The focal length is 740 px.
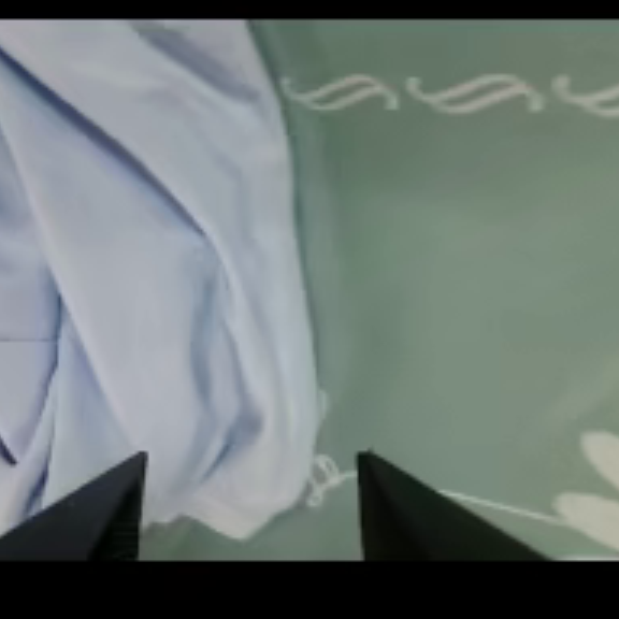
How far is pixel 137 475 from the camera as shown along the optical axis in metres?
0.174

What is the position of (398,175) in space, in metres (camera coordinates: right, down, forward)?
(0.023, -0.035, 0.199)

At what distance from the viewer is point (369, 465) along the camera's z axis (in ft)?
0.612

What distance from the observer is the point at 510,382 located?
0.203 m

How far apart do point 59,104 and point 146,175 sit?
0.104 ft

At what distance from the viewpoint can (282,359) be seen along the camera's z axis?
0.710 feet

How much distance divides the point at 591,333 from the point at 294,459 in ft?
0.331

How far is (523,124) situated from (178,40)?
0.315 feet

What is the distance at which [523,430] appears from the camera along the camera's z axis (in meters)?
0.205

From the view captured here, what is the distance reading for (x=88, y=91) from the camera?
0.659ft

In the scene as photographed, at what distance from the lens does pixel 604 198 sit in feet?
0.591

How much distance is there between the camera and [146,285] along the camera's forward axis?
207 millimetres

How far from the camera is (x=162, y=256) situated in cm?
20.7

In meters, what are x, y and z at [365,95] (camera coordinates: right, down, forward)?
(0.014, -0.056, 0.196)

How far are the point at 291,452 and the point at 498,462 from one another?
6.6 cm

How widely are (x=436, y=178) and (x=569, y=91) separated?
0.118 feet

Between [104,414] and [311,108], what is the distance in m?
0.105

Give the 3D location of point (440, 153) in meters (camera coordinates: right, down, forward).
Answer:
(0.033, -0.040, 0.193)
